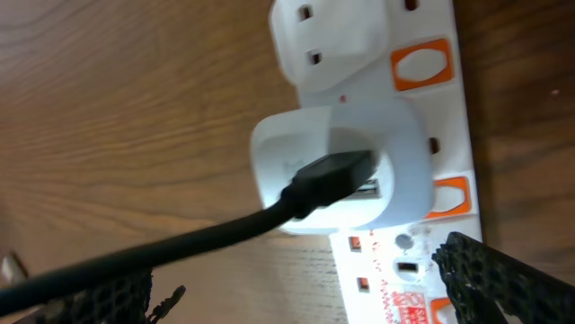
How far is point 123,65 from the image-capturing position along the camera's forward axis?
0.726ft

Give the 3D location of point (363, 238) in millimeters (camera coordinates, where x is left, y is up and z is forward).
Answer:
(-37, -36, 137)

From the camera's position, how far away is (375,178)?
3.62 inches

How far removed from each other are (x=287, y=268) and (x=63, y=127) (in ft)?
0.853

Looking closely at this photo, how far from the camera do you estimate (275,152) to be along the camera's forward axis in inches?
4.27

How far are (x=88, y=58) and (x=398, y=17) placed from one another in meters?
0.247

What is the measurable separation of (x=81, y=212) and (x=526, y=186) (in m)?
0.378

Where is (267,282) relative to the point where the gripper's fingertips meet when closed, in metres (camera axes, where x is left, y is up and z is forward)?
(0.012, -0.052, 0.114)

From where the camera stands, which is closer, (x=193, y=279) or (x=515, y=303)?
(x=515, y=303)

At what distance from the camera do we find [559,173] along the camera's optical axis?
0.117 meters

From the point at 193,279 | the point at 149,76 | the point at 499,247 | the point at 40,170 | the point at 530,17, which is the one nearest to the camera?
the point at 530,17

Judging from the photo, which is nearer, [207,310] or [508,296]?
[508,296]

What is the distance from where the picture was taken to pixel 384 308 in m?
0.142

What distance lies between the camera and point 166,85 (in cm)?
20.5

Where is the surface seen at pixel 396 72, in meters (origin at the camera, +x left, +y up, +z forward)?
(-0.043, 0.033, 0.111)

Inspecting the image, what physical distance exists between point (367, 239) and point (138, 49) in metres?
0.200

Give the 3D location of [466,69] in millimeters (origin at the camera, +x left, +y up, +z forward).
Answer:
(-77, 38, 122)

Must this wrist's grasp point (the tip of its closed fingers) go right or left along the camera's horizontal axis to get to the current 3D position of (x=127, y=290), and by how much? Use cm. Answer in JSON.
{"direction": "left", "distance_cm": 4.6}

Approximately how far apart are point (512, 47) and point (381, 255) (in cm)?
10.1

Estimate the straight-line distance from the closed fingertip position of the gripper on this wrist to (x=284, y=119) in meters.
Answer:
0.052

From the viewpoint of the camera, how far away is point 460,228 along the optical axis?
119 mm

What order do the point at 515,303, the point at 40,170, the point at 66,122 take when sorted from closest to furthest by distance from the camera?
1. the point at 515,303
2. the point at 66,122
3. the point at 40,170

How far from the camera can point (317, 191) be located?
6.8 centimetres

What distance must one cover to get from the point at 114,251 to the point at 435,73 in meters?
0.328

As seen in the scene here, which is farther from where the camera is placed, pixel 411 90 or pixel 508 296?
pixel 411 90

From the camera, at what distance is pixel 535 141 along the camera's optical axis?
118 mm

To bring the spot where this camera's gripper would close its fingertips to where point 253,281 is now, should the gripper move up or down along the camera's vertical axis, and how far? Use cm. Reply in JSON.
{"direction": "down", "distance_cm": 5.4}
